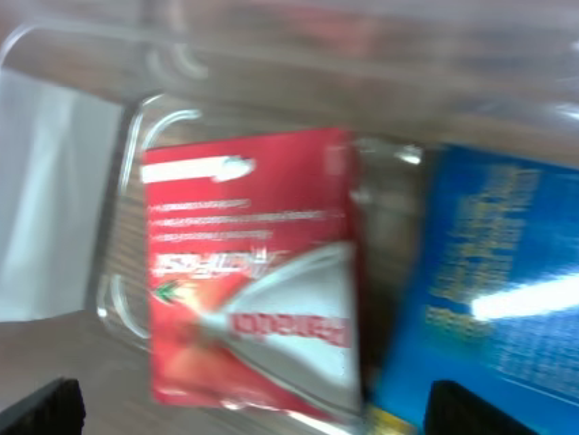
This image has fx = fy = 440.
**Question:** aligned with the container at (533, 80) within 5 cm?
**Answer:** no

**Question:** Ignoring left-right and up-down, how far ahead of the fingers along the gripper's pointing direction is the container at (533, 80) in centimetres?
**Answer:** 7.8 cm

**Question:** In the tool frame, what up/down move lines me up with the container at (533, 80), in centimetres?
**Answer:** 6.0 cm up

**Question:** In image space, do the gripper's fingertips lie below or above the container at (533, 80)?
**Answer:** below

